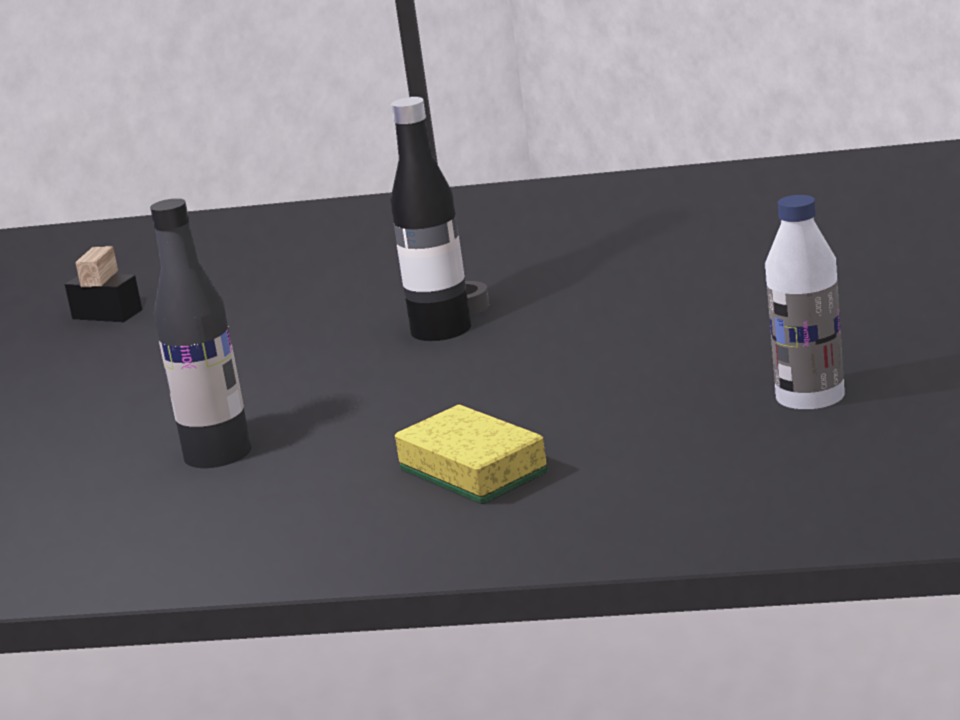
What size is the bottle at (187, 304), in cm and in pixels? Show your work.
Actual span ≈ 23.6 cm
Edge pixels: (166, 199), (220, 466)
Apparent span = √((220 − 166)² + (466 − 199)²) = 272 px
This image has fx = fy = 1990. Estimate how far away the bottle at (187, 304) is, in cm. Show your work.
Distance = focal length × actual span ÷ apparent span = 1990 × 23.6 ÷ 272 = 172.7 cm
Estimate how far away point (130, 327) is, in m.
2.072
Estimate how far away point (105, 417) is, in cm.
185.8
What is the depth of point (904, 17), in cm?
398.6
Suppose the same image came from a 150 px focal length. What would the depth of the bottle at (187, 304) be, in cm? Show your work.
Distance = focal length × actual span ÷ apparent span = 150 × 23.6 ÷ 272 = 13.0 cm
